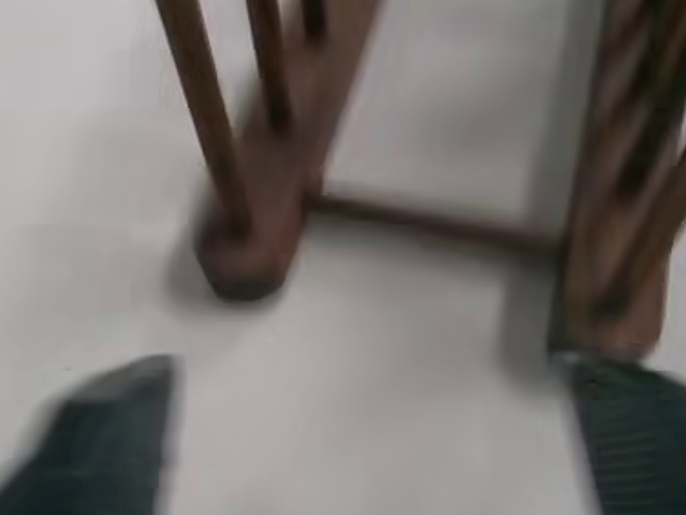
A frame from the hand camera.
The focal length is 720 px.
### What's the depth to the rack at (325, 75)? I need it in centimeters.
22.0 centimeters

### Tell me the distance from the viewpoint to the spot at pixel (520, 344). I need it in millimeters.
186 millimeters

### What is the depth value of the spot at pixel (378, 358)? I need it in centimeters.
18.3 centimeters

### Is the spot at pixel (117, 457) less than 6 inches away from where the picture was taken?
yep

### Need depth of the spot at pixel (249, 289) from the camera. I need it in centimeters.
18.9 centimeters

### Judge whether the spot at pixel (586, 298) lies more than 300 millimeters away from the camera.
nope

